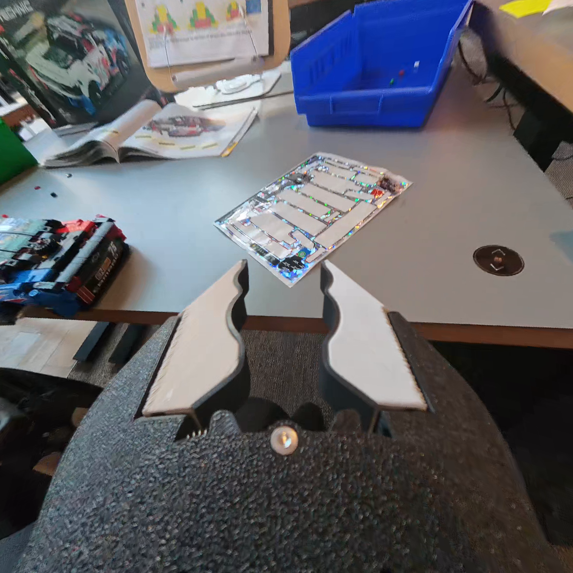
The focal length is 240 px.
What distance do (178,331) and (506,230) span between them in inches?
11.19

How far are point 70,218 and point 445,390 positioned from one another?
1.805ft

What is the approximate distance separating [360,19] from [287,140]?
1.067 ft

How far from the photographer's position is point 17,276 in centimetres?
24.4

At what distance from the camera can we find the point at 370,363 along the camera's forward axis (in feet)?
0.242

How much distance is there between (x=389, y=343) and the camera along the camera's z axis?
0.265 feet

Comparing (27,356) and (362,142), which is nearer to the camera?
(362,142)

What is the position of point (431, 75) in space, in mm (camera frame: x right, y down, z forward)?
(275, -401, 456)

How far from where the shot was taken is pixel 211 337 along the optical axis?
8.2 centimetres

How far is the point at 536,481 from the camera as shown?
421mm

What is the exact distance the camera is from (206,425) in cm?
6.5

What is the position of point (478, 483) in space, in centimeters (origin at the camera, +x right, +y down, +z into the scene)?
(3.9, 4.0, 4.9)

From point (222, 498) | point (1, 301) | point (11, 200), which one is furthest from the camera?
point (11, 200)

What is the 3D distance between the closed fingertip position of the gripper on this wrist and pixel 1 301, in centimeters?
31.6

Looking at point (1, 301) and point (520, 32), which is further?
point (520, 32)

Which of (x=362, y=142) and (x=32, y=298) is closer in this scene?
(x=32, y=298)

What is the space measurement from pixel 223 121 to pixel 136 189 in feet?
0.835

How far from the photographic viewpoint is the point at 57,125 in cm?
77.8

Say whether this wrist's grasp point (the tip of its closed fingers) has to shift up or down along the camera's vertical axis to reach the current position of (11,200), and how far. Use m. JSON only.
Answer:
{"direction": "up", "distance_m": 0.165}

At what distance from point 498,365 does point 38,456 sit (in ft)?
2.273

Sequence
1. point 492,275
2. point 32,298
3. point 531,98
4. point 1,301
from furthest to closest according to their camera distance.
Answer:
point 531,98
point 1,301
point 32,298
point 492,275

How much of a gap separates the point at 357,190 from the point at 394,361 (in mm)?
270

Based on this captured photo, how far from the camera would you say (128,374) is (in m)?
0.070

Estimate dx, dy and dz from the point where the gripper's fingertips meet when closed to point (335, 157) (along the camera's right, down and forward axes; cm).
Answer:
(7.2, -17.5, 20.1)

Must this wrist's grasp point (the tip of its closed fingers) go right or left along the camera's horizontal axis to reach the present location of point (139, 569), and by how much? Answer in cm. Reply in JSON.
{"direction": "left", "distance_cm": 2.2}

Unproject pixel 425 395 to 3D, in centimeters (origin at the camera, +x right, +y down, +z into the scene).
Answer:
(3.8, 2.9, 6.5)

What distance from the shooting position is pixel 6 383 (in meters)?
0.485
